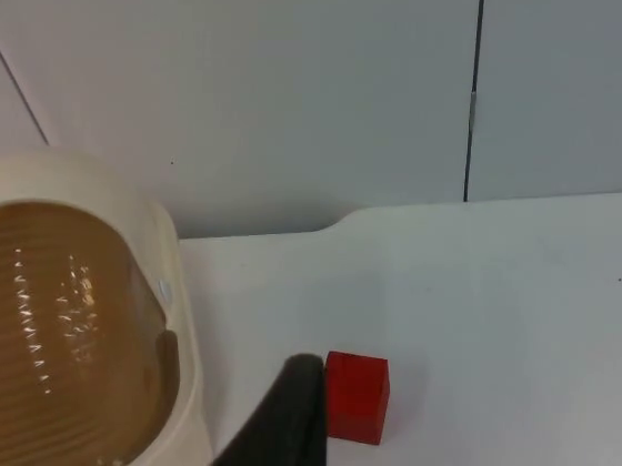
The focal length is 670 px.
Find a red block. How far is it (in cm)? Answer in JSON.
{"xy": [357, 377], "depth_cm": 52.8}
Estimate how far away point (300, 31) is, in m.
0.564
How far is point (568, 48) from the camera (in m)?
0.586
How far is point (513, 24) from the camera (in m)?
0.567
